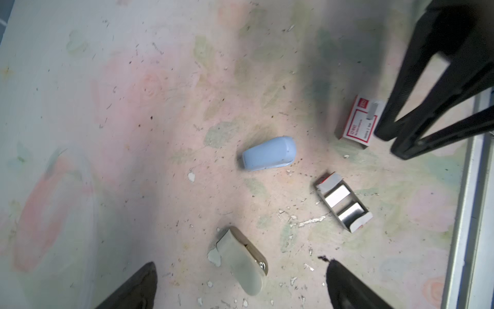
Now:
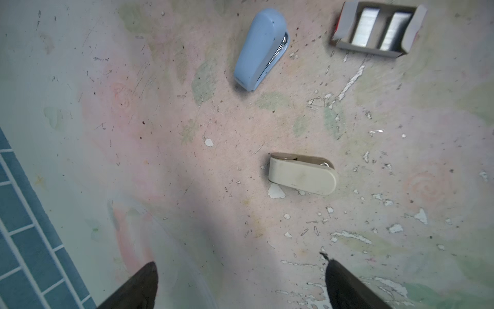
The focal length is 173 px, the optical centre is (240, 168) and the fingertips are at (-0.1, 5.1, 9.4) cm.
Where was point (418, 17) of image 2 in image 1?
[367, 217]
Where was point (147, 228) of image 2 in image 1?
[78, 200]
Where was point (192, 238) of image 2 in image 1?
[114, 242]
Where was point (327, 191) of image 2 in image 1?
[252, 292]
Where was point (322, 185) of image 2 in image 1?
[251, 284]
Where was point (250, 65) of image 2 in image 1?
[258, 159]
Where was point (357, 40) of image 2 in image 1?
[329, 199]
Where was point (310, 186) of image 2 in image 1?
[243, 279]
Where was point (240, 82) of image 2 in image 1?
[244, 161]
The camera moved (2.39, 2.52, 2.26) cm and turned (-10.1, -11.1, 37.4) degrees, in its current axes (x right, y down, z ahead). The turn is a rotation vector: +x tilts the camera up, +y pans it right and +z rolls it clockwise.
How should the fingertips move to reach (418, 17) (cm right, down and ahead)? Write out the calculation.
Match in image 1: (367, 217)
Lens distortion: small, but non-square pixels can throw off triangulation
Depth: about 13.5 cm
Right of the camera: about 13.8 cm
Down from the camera: about -10.9 cm
From the fingertips = (right, down, depth) - fingertips = (13.8, -10.9, 13.5) - (-0.1, 5.1, 9.4) = (13.9, -16.0, 4.1) cm
Between the fingers? no
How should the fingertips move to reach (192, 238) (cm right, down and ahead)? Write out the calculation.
Match in image 1: (114, 242)
Lens distortion: small, but non-square pixels can throw off triangulation
Depth: about 25.9 cm
Right of the camera: about -7.1 cm
Down from the camera: about 9.7 cm
From the fingertips = (right, down, depth) - fingertips = (-7.1, 9.7, 25.9) - (-0.1, 5.1, 9.4) = (-7.0, 4.6, 16.5) cm
Between the fingers? no
